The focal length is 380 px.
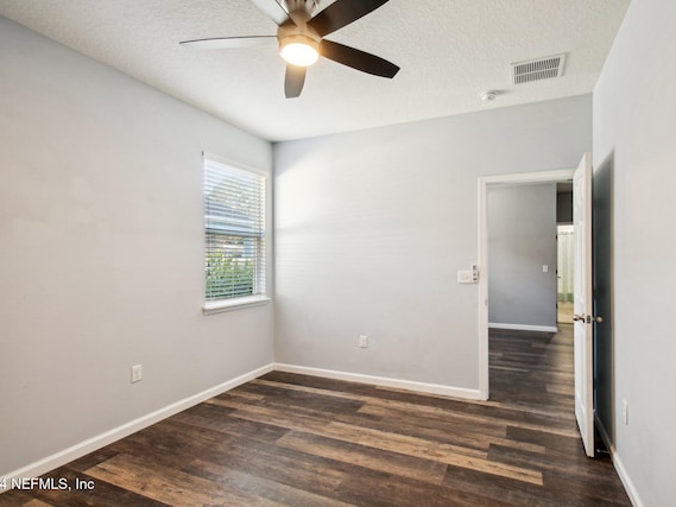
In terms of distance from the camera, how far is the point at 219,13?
2105mm

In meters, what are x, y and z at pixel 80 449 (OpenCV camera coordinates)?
(-1.68, 1.28, 2.51)

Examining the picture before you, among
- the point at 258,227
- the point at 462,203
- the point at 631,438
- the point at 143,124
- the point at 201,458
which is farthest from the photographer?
the point at 258,227

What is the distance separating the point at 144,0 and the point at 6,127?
1078 millimetres

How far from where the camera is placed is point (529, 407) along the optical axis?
3242mm

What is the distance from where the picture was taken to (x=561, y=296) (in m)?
10.1

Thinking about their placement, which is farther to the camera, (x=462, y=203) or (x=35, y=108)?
(x=462, y=203)

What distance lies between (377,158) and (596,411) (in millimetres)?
2893

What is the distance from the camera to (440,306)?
365 centimetres

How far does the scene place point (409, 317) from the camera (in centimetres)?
378

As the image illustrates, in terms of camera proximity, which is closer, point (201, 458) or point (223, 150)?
point (201, 458)

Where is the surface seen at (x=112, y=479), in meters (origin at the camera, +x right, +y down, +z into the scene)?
(-1.33, 1.33, 2.26)

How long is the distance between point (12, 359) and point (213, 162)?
218 cm

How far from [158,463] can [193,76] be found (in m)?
2.68

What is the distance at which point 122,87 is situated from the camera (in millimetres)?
2808

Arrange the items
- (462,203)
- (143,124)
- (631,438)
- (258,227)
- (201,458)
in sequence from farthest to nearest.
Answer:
(258,227) > (462,203) > (143,124) > (201,458) > (631,438)

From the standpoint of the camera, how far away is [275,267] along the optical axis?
4472 mm

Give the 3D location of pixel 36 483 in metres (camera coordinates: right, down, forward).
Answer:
(-1.75, 1.34, 2.23)

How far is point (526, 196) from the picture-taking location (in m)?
6.80

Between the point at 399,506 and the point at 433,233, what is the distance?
2356 millimetres

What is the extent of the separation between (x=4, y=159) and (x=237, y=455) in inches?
89.0

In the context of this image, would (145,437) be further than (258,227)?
No

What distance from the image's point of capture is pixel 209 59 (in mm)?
2607
